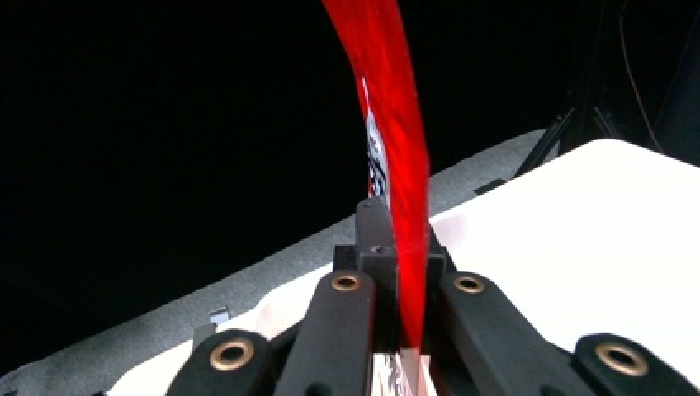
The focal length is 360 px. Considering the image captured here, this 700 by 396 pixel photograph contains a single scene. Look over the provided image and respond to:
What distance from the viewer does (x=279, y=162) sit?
0.960 m

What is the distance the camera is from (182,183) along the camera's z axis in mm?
892

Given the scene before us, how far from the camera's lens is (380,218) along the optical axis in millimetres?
97

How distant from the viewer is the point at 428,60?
0.946m

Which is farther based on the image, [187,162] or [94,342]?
[94,342]

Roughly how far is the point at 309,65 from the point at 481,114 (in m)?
0.564

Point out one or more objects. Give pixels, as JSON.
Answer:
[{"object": "bag", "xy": [388, 124]}]

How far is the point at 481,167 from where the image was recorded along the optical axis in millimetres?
1252

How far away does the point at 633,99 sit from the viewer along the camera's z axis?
3.436ft

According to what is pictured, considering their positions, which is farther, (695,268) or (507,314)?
(695,268)

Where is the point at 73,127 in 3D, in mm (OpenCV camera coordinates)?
(-574, -145, 740)

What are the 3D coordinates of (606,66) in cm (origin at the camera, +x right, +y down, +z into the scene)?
(75.6, -38.5, 104.5)

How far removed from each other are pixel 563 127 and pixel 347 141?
2.332ft

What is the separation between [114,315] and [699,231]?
1260 mm

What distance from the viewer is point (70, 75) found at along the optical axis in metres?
0.692

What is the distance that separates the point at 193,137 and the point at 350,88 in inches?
15.90

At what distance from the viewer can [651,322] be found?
255 millimetres
